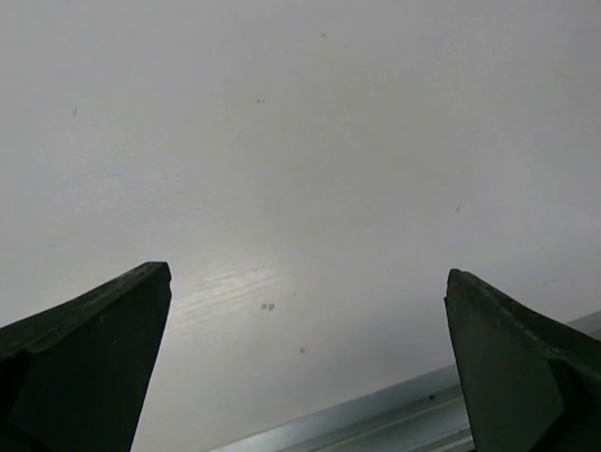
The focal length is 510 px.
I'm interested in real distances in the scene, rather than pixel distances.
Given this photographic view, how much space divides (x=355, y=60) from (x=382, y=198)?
0.117 metres

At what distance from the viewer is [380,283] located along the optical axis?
15.14 inches

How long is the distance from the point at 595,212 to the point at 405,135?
0.165m

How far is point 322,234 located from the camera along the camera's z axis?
1.278 feet

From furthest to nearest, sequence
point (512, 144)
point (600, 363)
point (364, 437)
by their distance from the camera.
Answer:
point (512, 144), point (364, 437), point (600, 363)

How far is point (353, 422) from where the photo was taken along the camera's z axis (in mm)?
372

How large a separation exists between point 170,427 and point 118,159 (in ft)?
0.662

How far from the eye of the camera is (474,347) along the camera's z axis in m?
0.119

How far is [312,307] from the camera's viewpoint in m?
0.381

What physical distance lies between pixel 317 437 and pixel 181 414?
0.099m

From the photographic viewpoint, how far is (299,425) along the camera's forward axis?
1.211 feet

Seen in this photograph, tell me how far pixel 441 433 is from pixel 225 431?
0.521 ft

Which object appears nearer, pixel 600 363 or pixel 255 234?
pixel 600 363

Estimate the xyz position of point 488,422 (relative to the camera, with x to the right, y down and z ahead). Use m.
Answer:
(0.041, 0.043, 0.108)

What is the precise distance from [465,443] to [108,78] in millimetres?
391

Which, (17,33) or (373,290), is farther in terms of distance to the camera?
(17,33)

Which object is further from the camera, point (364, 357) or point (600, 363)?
point (364, 357)

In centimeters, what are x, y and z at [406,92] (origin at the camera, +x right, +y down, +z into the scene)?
(8.7, -10.8, 41.0)

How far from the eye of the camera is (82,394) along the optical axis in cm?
10.0

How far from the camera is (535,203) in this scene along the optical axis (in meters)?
0.397

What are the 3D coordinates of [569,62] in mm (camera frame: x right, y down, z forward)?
(228, -139, 418)

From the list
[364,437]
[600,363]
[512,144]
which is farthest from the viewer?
[512,144]

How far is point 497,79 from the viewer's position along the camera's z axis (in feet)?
1.359
